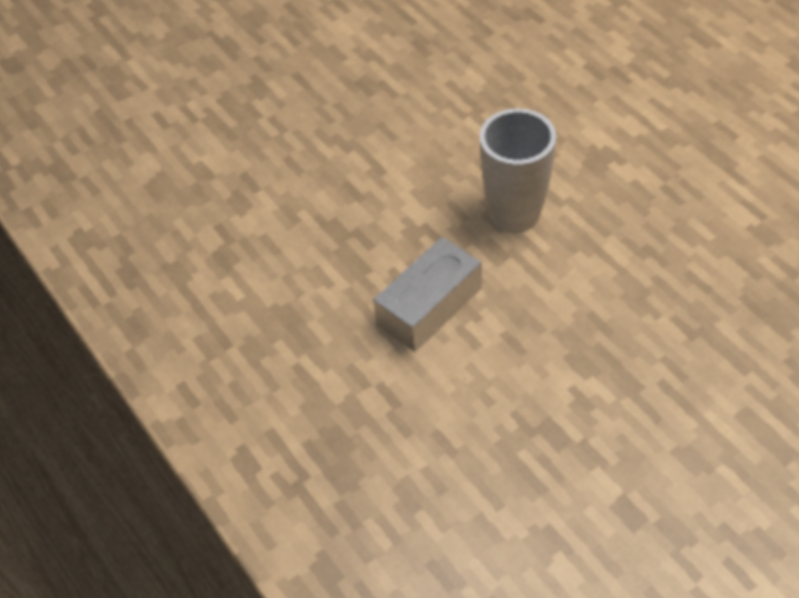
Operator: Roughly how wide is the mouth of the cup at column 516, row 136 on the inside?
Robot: 5 cm.
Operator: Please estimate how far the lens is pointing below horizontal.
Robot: 53 deg.
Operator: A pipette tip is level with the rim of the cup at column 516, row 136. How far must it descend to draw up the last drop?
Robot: 9 cm.
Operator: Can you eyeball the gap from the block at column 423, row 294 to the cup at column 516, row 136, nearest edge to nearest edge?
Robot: 5 cm.
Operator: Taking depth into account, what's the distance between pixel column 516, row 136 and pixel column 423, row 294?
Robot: 16 cm.
